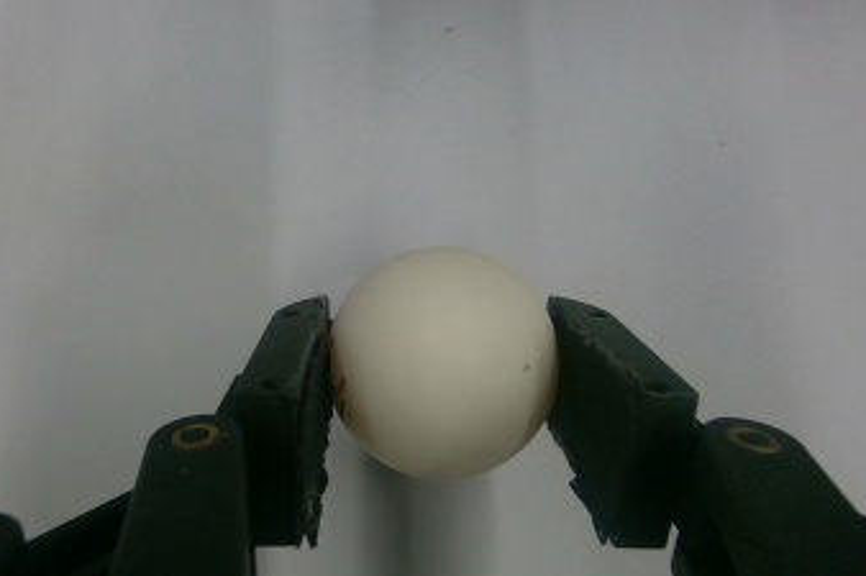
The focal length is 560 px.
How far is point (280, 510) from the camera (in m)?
0.074
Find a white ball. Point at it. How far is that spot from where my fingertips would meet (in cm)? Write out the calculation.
Where the fingertips would meet: pixel (437, 344), depth: about 11.4 cm
White ball: pixel (444, 336), depth: about 7.6 cm
Ahead = object depth - fingertip depth = 7.6 - 11.4 = -3.8 cm
Right of the fingertips: about -0.2 cm
Down from the fingertips: about -0.3 cm
Total distance = sqrt(ahead^2 + right^2 + down^2) = sqrt((-3.8)^2 + (-0.2)^2 + (-0.3)^2) = 3.8 cm
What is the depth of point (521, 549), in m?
0.134
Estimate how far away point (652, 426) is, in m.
0.067
